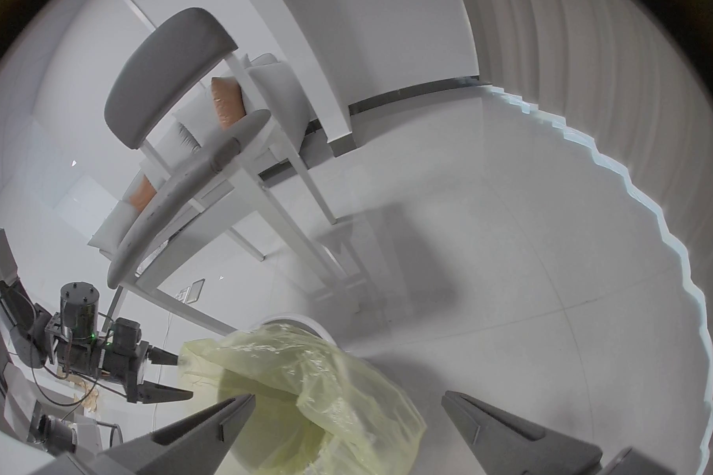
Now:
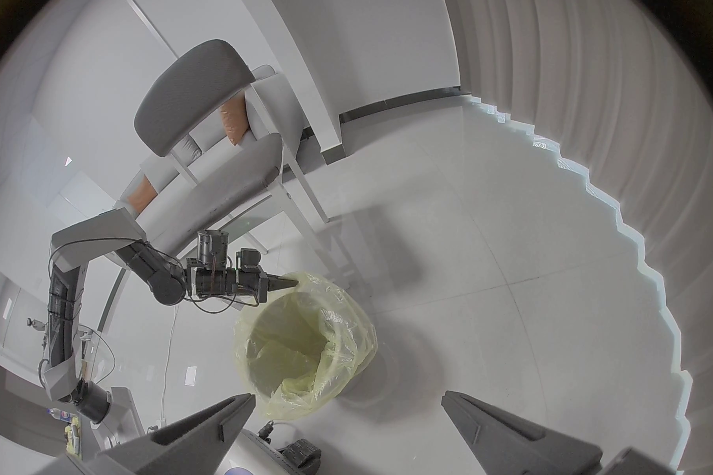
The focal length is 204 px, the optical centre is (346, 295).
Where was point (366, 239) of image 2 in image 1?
[382, 244]
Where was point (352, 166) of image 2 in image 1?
[363, 158]
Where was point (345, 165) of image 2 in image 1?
[356, 157]
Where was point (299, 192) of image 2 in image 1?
[300, 189]
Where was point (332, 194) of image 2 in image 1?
[340, 190]
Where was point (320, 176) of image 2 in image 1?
[327, 170]
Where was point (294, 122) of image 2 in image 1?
[297, 112]
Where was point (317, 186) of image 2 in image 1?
[323, 181]
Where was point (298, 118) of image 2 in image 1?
[303, 109]
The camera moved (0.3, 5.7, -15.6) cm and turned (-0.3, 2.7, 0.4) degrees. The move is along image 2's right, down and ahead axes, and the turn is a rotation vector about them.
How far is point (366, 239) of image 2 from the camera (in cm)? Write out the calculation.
In image 1: (382, 244)
Lens distortion: small
With the camera's turn undone = (382, 244) rotated by (0.3, -2.7, -0.4) degrees = (372, 243)
Parallax in x = 372 - 366 = 6 px, too small to triangulate
Depth ~ 75.1 cm
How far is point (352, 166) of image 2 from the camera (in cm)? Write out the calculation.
In image 1: (363, 158)
Lens distortion: too large to triangulate
Depth ~ 103.9 cm
